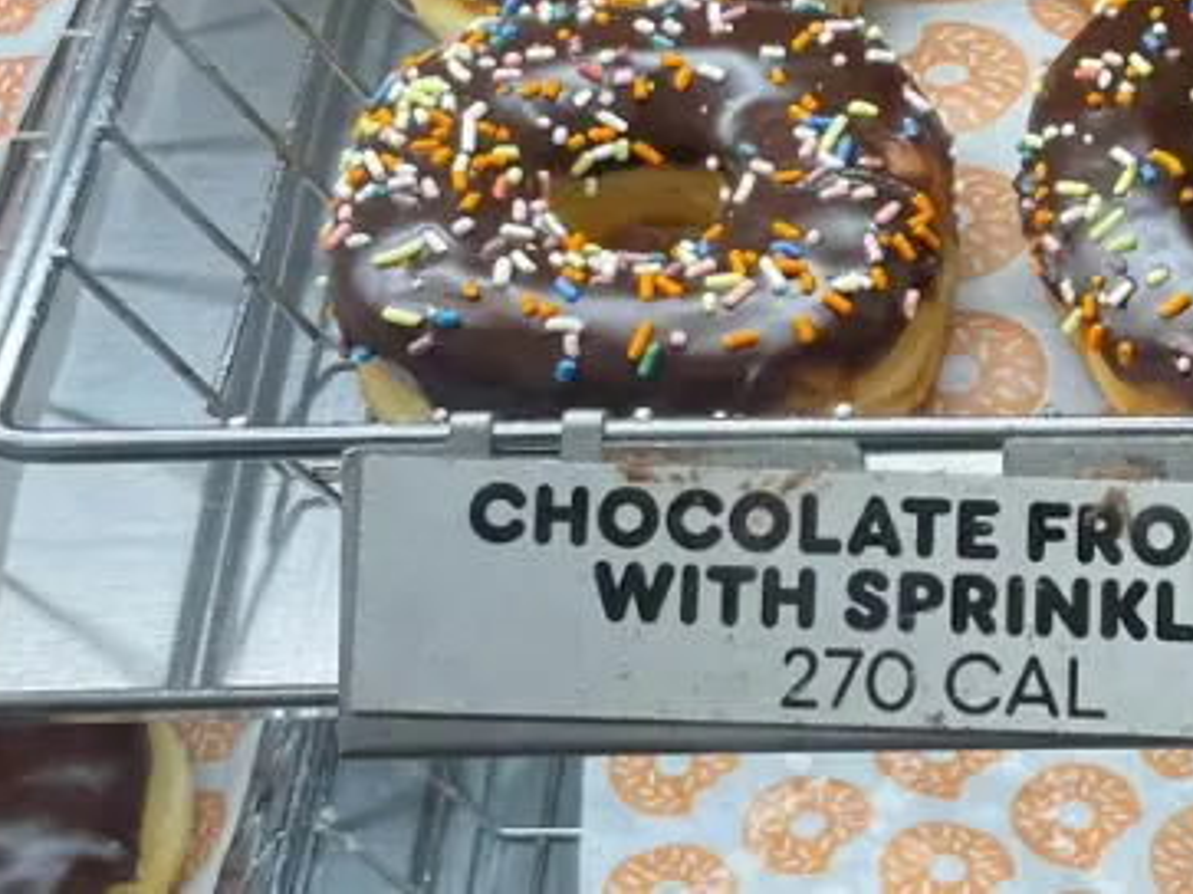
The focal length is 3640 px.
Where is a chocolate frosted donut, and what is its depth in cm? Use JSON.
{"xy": [649, 218], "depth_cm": 59.7}
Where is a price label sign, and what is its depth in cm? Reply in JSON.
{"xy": [938, 603], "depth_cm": 44.3}
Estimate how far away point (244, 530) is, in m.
0.53
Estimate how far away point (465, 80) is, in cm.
58.1
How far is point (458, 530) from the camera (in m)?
0.44
